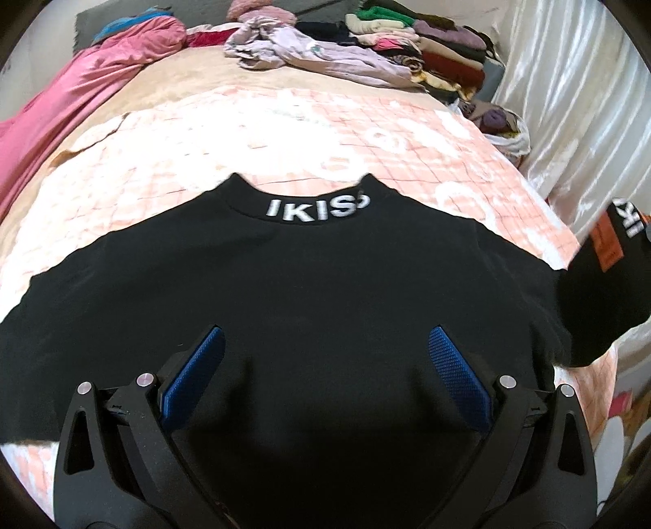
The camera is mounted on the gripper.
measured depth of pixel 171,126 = 29.7 centimeters
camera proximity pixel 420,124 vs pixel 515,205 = Pixel 515,205
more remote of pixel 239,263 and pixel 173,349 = Pixel 239,263
